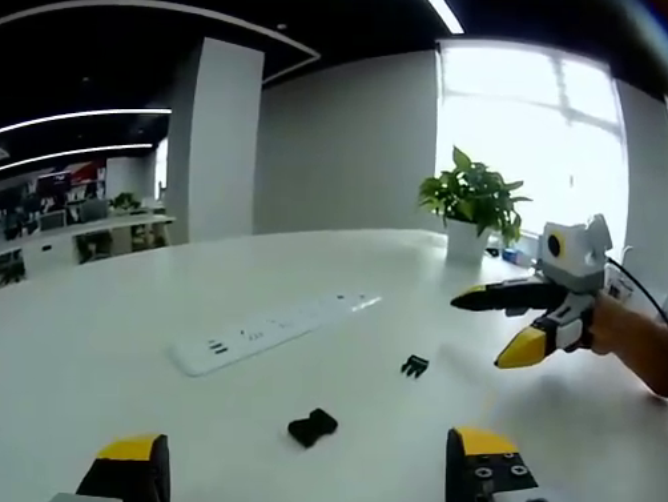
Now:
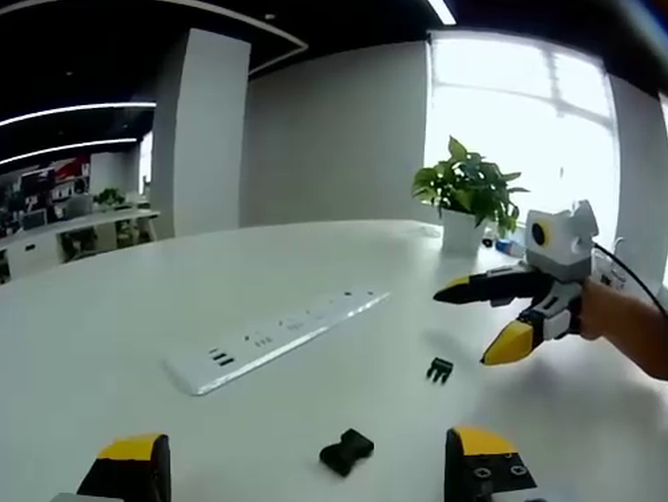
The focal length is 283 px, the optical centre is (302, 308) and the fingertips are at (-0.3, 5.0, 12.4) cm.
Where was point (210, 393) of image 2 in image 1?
[208, 374]
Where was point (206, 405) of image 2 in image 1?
[204, 386]
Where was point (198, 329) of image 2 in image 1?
[201, 323]
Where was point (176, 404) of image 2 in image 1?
[176, 387]
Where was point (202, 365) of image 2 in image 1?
[201, 352]
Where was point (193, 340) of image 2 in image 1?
[194, 331]
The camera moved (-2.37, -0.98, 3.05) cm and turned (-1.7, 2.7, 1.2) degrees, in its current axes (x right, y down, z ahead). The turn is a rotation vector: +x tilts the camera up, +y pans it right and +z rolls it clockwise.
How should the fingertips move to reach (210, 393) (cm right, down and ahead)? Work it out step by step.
In image 1: (208, 374)
Lens distortion: small
Corrected for the turn = (208, 374) rotated by (1.7, -2.7, -1.2) degrees = (195, 368)
Parallax in y = 368 - 393 = -25 px
Pixels from centre = 368 - 308 = 60 px
Depth = (focal length × move down - pixels from centre × move ahead) / parallax = (283 × (-0.98) - 60 × 3.05) / (-25) = (-277.34 - 183) / (-25) = -460.34 / (-25) = 18.4 cm
Right of the camera ≈ -6.4 cm
Down from the camera ≈ 6.0 cm
Offset = (right, down, depth) - fingertips = (-6.4, 6.0, 18.4) - (-0.3, 5.0, 12.4) = (-6.1, 1.0, 6.0) cm
Between the fingers? no
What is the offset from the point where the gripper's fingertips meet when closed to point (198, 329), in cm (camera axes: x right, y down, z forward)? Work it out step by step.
In image 1: (201, 323)
Lens distortion: small
Corrected for the turn = (201, 323) rotated by (1.7, -2.7, -1.2) degrees = (186, 317)
Parallax in x = 186 - 198 = -12 px
Pixels from centre = 186 - 302 = -116 px
Depth = (focal length × move right - pixels from centre × move ahead) / parallax = (283 × (-2.37) - (-116) × 3.05) / (-12) = (-670.71 - (-353.8)) / (-12) = -316.91 / (-12) = 26.4 cm
Right of the camera ≈ -10.2 cm
Down from the camera ≈ 2.1 cm
Offset = (right, down, depth) - fingertips = (-10.2, 2.1, 26.4) - (-0.3, 5.0, 12.4) = (-9.9, -2.9, 14.0) cm
Between the fingers? no
